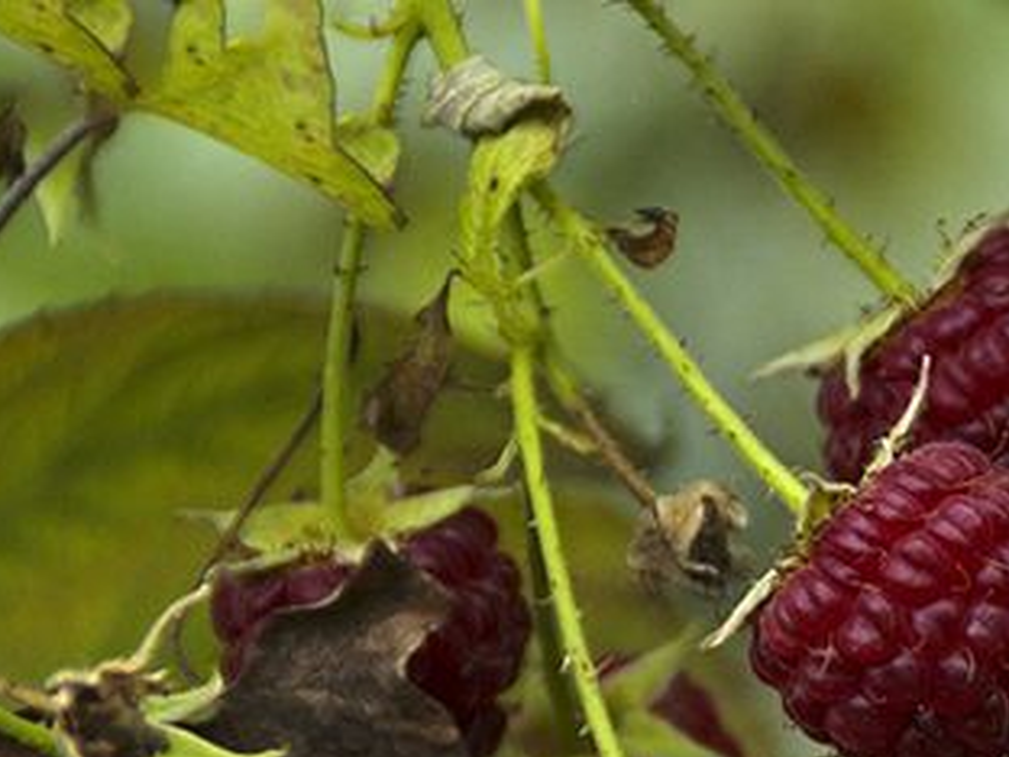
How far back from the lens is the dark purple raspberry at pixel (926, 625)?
31.6 cm
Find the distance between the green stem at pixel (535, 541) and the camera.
31.9 cm
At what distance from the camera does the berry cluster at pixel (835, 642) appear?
31.7 cm
